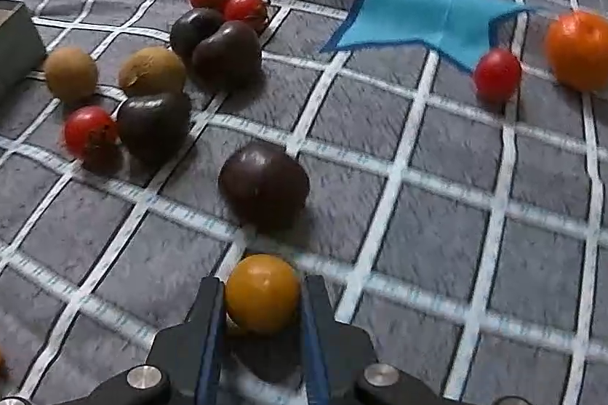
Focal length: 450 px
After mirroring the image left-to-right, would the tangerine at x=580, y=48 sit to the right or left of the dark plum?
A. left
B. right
A
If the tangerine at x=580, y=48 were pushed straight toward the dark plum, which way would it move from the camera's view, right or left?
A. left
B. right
A
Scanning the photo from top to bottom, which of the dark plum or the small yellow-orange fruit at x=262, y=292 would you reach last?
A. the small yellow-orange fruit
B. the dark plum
A
